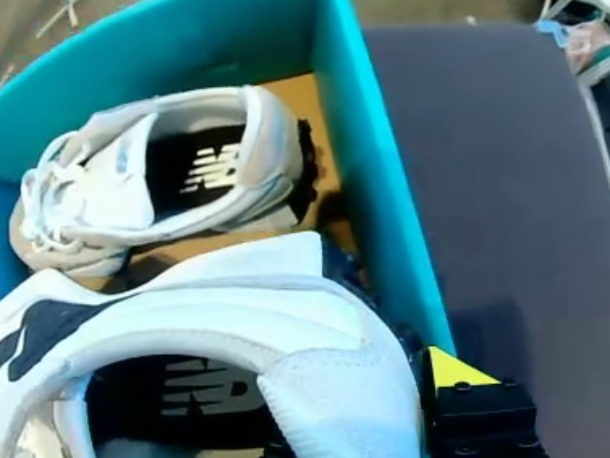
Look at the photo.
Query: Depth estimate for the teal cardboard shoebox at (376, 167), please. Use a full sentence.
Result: The camera is separated from the teal cardboard shoebox at (376, 167) by 16 centimeters.
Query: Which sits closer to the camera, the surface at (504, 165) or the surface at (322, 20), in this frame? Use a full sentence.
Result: Out of the surface at (504, 165) and the surface at (322, 20), closest to the camera is the surface at (322, 20).
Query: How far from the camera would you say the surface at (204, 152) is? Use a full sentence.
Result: From the look of it, the surface at (204, 152) is 24 centimeters from the camera.
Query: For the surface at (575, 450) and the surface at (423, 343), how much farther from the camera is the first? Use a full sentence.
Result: The range offset of the surface at (575, 450) beyond the surface at (423, 343) is 11 centimeters.
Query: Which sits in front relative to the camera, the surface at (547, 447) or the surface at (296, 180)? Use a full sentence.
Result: Of the surface at (296, 180) and the surface at (547, 447), the one nearer the lens is the surface at (296, 180).
